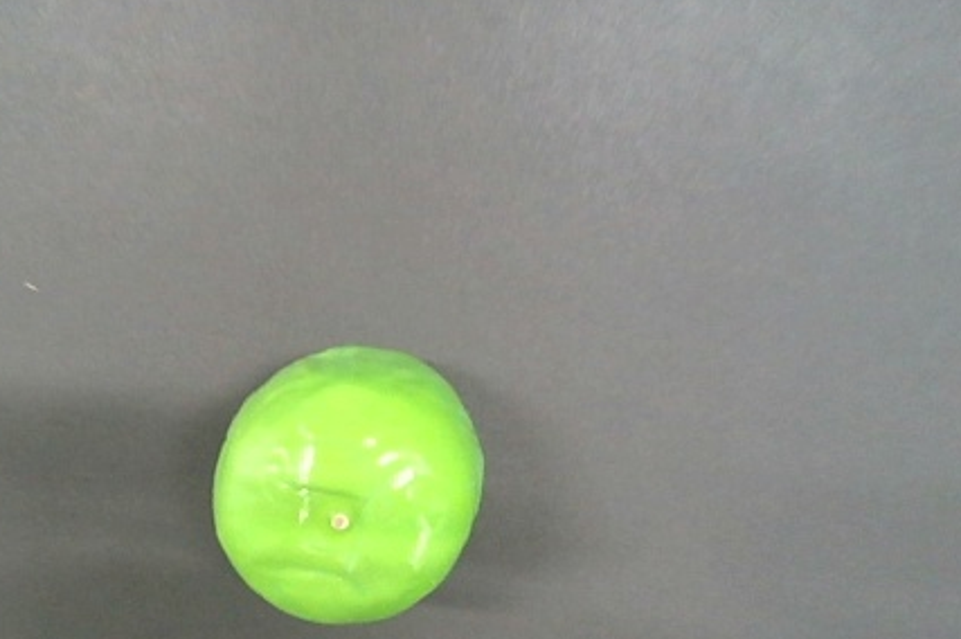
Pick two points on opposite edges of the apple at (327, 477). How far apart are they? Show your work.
Physical size ≈ 7.0 cm
Edges: (222, 443), (472, 526)
Size in pixels = √((472 − 222)² + (526 − 443)²) = 263 px
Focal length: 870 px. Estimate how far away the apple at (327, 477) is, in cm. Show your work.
Distance = focal length × physical size / size in pixels = 870 × 7.0 / 263 = 23.2 cm
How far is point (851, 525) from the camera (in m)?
0.286
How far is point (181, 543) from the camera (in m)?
0.295
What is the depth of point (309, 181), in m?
0.276
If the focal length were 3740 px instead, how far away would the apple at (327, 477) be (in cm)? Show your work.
Distance = focal length × physical size / size in pixels = 3740 × 7.0 / 263 = 99.5 cm
